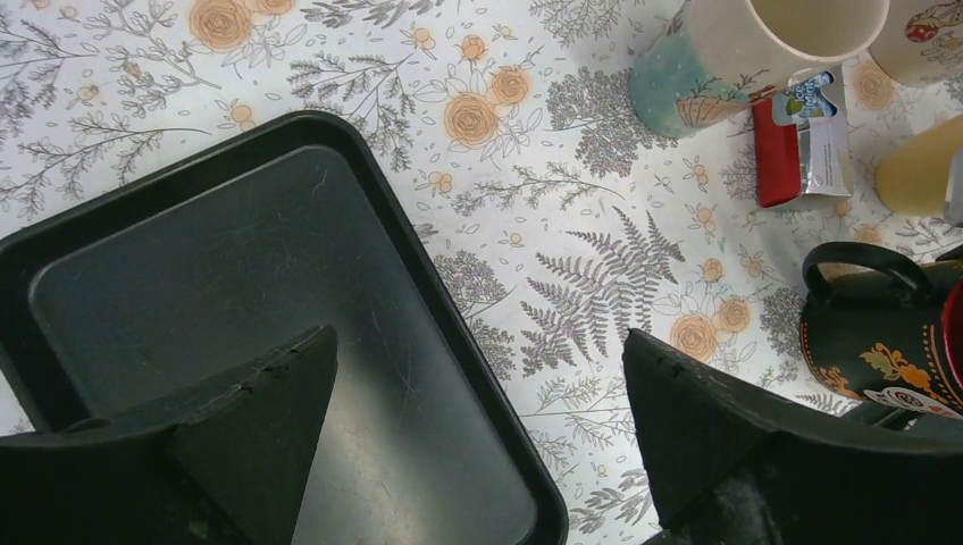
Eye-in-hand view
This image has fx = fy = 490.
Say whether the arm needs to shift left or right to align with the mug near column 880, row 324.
right
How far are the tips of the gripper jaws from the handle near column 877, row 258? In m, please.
~0.29 m
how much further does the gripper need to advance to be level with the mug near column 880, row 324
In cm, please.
~10 cm
